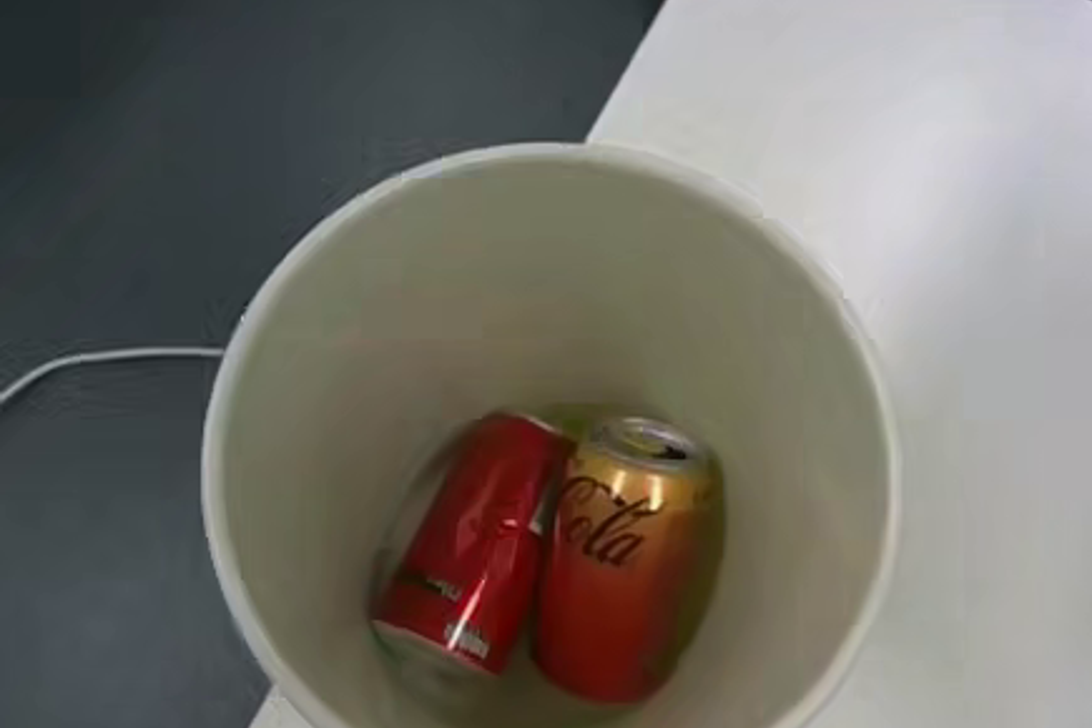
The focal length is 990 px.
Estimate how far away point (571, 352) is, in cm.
43.5
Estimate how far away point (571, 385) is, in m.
0.47
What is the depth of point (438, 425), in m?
0.46
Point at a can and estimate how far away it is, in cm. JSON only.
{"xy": [626, 551], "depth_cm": 40.2}
